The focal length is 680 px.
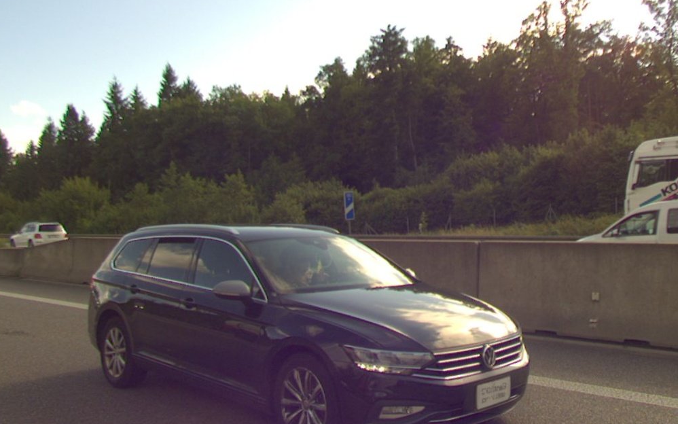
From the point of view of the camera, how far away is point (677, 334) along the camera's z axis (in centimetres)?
710

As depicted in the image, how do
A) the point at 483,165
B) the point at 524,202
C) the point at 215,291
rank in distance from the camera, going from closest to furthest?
1. the point at 215,291
2. the point at 524,202
3. the point at 483,165

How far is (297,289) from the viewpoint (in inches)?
248

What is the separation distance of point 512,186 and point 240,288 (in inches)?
1623

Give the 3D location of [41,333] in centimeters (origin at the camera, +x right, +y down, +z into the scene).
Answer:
(-419, 168, 1013)

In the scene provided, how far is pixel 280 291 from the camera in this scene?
6.22 m

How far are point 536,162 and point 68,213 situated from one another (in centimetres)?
4854

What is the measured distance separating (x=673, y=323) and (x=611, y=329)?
2.42 feet

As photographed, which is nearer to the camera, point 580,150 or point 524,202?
point 580,150

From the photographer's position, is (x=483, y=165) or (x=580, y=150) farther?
(x=483, y=165)

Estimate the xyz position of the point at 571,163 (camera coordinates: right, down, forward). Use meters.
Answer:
(14.20, -2.89, 40.15)

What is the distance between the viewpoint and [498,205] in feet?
144

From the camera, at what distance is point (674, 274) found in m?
7.32

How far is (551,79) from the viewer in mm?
76654

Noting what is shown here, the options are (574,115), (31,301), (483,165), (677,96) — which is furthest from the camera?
(574,115)

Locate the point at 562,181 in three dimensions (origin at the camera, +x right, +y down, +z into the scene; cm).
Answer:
(1352, -183, 3977)

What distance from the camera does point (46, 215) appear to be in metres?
74.0

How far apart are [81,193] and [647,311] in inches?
2806

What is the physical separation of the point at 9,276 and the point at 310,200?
3636 centimetres

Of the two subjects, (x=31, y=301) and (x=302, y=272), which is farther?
(x=31, y=301)

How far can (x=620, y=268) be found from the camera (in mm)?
7764

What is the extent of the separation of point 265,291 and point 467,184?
4511 centimetres

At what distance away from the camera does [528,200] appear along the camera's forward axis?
42.1m
